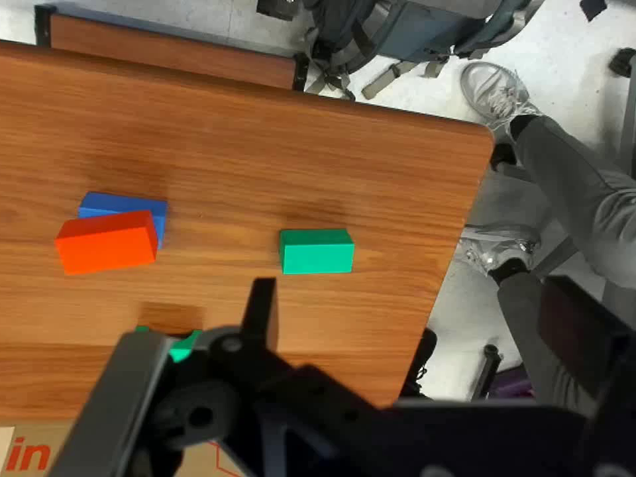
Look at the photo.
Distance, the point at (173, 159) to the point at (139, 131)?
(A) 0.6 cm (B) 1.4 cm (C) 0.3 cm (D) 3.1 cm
(D)
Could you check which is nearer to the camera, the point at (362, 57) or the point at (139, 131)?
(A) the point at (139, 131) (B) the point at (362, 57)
(A)
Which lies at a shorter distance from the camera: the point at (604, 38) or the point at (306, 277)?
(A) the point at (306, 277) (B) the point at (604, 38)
(A)
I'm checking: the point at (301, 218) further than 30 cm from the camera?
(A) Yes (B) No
(A)
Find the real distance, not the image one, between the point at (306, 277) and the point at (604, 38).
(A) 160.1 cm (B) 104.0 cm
(B)
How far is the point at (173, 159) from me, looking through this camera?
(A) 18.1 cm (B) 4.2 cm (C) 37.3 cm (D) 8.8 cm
(C)
